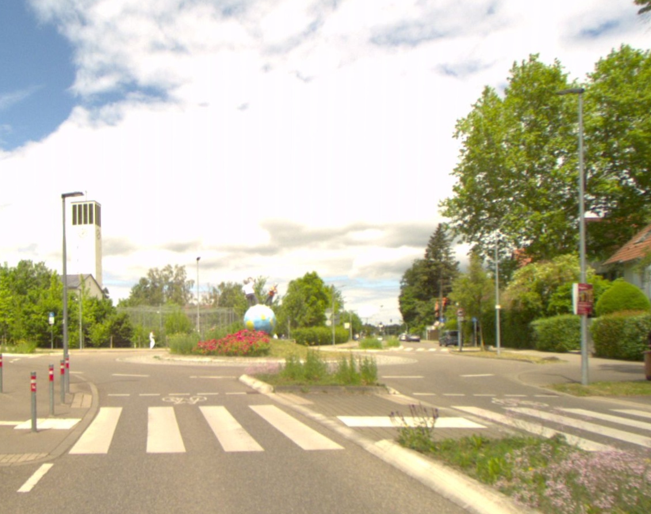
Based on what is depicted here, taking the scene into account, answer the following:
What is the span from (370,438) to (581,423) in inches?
178

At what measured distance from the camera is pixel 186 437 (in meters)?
7.56

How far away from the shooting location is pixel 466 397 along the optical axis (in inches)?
538

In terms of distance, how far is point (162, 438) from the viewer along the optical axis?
7376 millimetres

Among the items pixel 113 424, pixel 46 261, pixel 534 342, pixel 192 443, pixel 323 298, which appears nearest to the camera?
pixel 192 443

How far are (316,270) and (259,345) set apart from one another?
132ft

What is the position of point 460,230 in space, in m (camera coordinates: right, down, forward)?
(11.57, -2.05, 53.80)

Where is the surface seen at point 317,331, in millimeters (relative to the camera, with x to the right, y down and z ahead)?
(-1358, 8373, 59721)

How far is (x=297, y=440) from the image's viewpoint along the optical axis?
7.59 metres

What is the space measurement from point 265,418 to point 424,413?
10.5 feet

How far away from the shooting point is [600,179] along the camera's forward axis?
44405 mm

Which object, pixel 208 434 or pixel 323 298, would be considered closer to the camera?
pixel 208 434

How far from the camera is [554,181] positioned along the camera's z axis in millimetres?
45483

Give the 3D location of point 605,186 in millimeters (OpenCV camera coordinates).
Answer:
(18701, -4470, 44038)

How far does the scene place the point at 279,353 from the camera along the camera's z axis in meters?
27.0

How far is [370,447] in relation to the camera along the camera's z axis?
7274 mm

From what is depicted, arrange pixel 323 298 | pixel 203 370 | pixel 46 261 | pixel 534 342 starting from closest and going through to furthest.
pixel 203 370
pixel 534 342
pixel 46 261
pixel 323 298

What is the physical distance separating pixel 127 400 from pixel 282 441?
223 inches

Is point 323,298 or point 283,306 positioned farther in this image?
point 323,298

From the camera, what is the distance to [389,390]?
1441cm

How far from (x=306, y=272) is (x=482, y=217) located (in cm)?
2181

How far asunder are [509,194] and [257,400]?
38.4 metres

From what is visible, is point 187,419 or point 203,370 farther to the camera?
point 203,370
